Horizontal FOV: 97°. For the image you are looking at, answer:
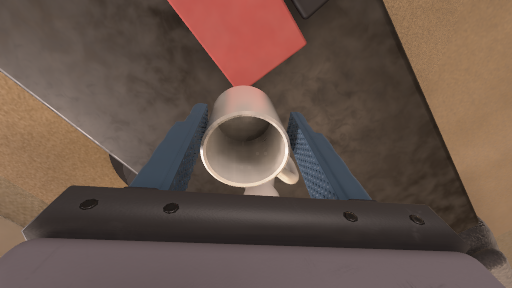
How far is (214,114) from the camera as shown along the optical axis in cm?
17.9

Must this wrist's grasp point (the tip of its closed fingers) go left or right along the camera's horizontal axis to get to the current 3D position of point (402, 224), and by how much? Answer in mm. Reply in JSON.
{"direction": "right", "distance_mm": 56}

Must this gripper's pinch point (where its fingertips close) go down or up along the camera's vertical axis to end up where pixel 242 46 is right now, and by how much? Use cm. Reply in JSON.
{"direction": "up", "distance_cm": 15.6}

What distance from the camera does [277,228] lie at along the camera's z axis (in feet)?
0.222

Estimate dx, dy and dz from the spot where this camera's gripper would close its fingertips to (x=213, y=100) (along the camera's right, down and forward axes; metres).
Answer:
(-0.084, -0.071, 0.276)

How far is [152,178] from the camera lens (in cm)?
9.8

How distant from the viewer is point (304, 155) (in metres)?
0.154

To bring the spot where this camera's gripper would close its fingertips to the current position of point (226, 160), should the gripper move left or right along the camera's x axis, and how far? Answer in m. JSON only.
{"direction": "left", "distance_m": 0.021}

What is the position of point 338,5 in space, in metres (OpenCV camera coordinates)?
(0.151, -0.253, 0.412)

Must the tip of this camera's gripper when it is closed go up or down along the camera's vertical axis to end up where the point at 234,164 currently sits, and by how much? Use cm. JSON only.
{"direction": "down", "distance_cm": 4.1}

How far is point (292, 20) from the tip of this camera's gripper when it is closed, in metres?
0.282

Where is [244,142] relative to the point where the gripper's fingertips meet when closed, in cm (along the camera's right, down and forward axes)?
(-0.6, 2.0, 4.2)

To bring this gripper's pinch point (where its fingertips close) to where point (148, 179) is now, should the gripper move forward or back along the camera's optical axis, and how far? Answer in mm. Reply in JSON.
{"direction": "back", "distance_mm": 110}

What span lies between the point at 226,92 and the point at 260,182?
9.0 centimetres

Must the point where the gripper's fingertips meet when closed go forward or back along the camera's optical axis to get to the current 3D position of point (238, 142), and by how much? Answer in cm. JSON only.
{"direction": "forward", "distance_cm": 4.0}

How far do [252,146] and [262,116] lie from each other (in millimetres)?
83

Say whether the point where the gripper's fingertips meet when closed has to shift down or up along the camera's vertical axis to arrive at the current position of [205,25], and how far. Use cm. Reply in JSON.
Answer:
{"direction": "up", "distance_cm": 18.5}

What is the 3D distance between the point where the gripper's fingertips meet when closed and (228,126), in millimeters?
40

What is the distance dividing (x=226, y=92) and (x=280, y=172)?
90 mm

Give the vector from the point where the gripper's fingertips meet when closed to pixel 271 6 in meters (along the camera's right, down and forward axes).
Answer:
(0.033, -0.213, 0.179)
